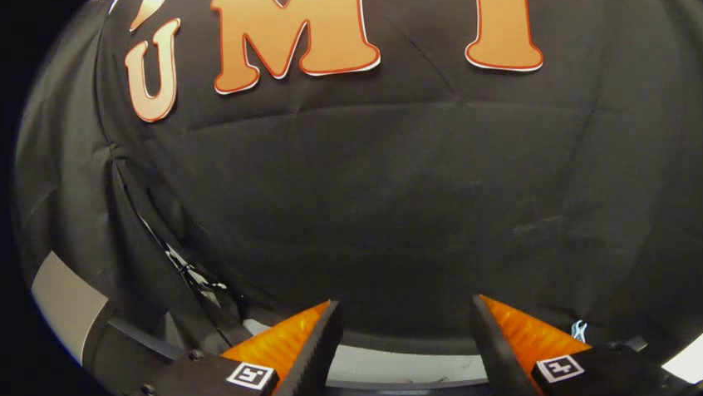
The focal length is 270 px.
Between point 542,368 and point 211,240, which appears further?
point 211,240

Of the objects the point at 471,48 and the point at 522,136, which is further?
the point at 522,136

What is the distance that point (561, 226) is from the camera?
531 millimetres

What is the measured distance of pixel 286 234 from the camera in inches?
29.90

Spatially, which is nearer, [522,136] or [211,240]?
[522,136]

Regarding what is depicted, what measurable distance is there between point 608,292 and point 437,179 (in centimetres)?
82.9

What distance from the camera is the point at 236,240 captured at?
87.7 centimetres

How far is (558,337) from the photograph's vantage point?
0.076m

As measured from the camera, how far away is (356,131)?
528 mm

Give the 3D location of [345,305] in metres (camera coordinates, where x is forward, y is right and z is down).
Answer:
(0.893, -0.035, 0.431)

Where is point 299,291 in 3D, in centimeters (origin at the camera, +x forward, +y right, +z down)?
(93.5, -20.2, 38.6)

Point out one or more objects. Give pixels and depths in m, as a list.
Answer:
- washing machine [405, 369]: 0.892 m
- black booth wall [405, 180]: 0.559 m

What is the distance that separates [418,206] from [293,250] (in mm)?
414

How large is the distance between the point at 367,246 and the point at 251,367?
0.624 metres

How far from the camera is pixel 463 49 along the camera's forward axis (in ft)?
1.298

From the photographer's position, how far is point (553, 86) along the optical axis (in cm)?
38.1

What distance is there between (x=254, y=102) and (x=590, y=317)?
137.1cm

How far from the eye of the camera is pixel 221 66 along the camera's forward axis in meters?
0.513
